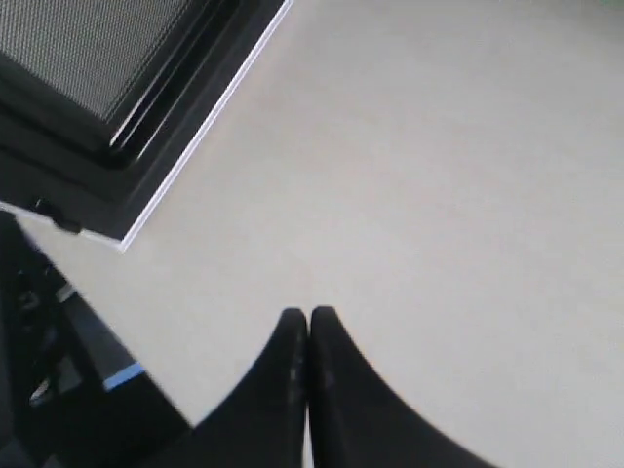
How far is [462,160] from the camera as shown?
0.352 m

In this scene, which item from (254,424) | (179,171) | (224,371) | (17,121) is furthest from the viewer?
(179,171)

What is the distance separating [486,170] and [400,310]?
0.386 feet

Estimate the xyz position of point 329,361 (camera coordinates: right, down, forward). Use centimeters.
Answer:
(0.3, 2.7, 9.0)

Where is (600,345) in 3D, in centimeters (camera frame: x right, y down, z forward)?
(17.8, 8.1, 29.8)

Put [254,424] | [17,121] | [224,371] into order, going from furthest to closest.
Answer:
[224,371]
[17,121]
[254,424]

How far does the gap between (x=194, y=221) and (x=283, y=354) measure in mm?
318

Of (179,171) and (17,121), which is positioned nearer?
(17,121)

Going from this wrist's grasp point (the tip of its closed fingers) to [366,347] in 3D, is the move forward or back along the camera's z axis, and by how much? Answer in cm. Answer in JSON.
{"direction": "forward", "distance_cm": 21.3}

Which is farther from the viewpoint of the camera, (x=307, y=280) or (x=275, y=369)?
(x=307, y=280)

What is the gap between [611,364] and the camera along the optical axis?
0.962ft

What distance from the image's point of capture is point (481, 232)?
335 mm

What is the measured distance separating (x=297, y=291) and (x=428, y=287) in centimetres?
9.4

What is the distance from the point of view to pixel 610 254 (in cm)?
30.9

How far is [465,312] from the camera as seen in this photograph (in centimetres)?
32.3

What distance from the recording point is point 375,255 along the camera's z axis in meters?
0.350

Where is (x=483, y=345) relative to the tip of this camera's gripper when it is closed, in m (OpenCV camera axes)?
(0.113, 0.054, 0.194)

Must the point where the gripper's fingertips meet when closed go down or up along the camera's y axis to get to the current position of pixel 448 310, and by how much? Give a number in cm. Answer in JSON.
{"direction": "down", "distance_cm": 3.3}

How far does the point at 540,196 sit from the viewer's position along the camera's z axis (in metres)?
0.331

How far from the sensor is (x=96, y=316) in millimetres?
406

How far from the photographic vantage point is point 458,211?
34.3 centimetres

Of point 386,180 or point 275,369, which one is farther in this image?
point 386,180

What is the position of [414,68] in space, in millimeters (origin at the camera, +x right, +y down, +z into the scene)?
(83, -115, 382)

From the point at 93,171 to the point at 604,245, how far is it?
1.151ft

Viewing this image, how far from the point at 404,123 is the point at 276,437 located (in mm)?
332

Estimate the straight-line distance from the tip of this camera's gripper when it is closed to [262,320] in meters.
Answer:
0.242

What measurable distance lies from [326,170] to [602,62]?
20.9 centimetres
